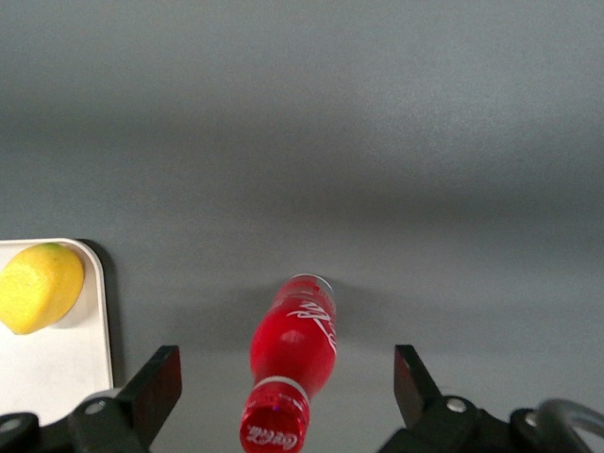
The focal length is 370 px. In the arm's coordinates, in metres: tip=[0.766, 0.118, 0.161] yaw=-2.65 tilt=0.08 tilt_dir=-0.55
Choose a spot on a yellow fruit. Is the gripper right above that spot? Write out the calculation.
Yellow fruit: at (38, 286)
Spot straight below the gripper: (291, 322)
Error right in the picture ≈ -0.203 m
Error up in the picture ≈ 0.004 m
Picture right, in the arm's axes = (cos(yaw), sin(yaw)) = (cos(-2.65), sin(-2.65)) = (-0.882, -0.472)
Picture up, in the arm's axes = (-sin(yaw), cos(yaw)) = (0.472, -0.882)
Move = error right * picture right + error up * picture up = -0.203 * (-0.882, -0.472) + 0.004 * (0.472, -0.882) = (0.181, 0.092) m
New position = tip + move = (0.766, 0.118) + (0.181, 0.092) = (0.947, 0.210) m
Length of the move = sqrt(0.181^2 + 0.092^2) = 0.203 m
Lined up (within 0.02 m)? 0.203 >= 0.02, so no
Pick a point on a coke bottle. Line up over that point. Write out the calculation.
Coke bottle: at (291, 348)
Spot straight below the gripper: (291, 322)
Error right in the picture ≈ 0.002 m
Error up in the picture ≈ -0.008 m
Picture right, in the arm's axes = (cos(yaw), sin(yaw)) = (cos(-2.65), sin(-2.65)) = (-0.882, -0.472)
Picture up, in the arm's axes = (-sin(yaw), cos(yaw)) = (0.472, -0.882)
Move = error right * picture right + error up * picture up = 0.002 * (-0.882, -0.472) + (-0.008) * (0.472, -0.882) = (-0.006, 0.006) m
New position = tip + move = (0.766, 0.118) + (-0.006, 0.006) = (0.760, 0.124) m
Length of the move = sqrt((-0.006)^2 + 0.006^2) = 0.008 m
Already lined up (within 0.02 m)? 0.008 < 0.02, so yes
